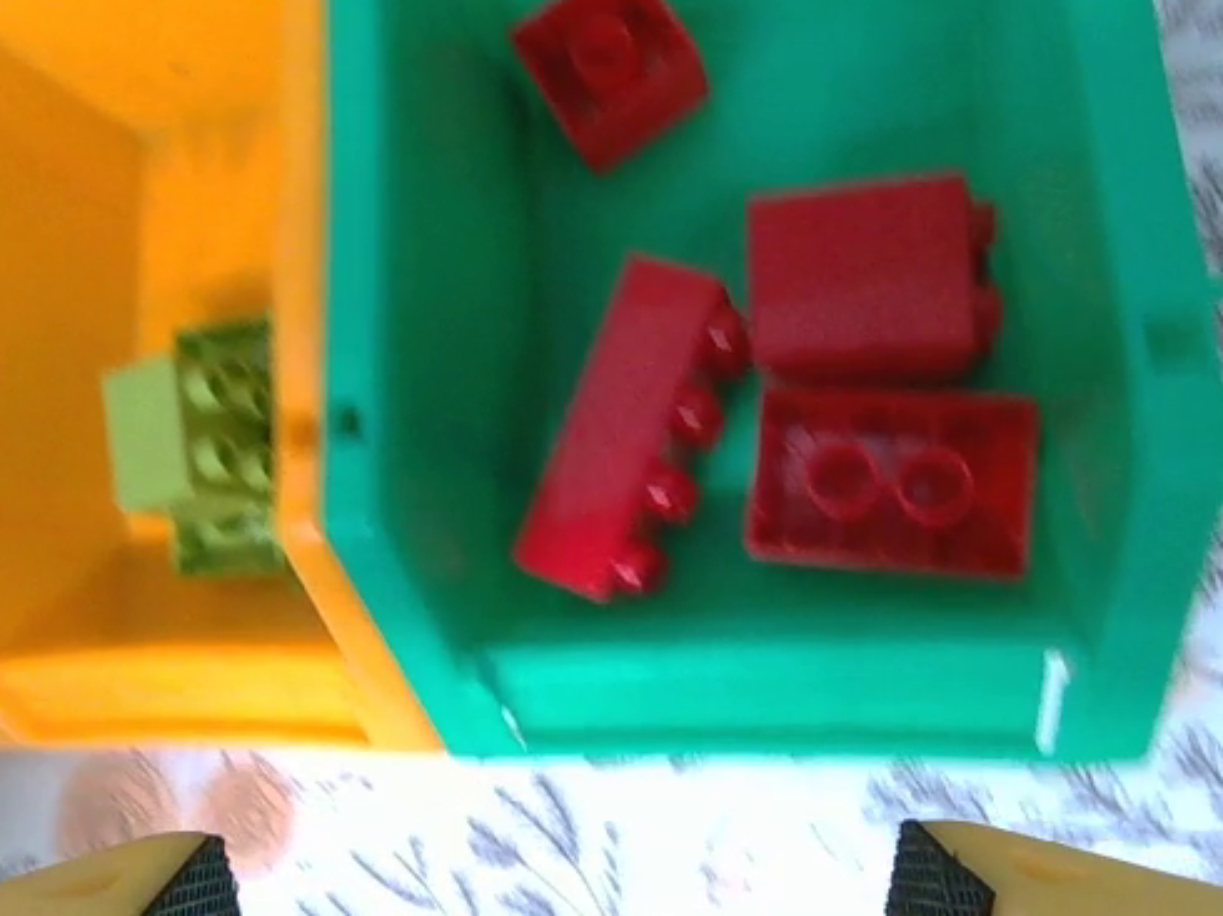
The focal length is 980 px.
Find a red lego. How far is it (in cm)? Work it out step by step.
Position in the image: (612, 63)
Edges: (549, 107), (676, 18)
Apparent size = √((676 - 549)² + (107 - 18)²) = 155 px
Actual size ≈ 3.2 cm
Distance from the camera = focal length × actual size / apparent size = 980 × 3.2 / 155 = 20.2 cm
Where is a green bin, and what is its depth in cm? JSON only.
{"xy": [879, 38], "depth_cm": 20.8}
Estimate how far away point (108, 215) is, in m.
0.263
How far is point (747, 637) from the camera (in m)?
0.162
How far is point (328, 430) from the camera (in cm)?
15.3
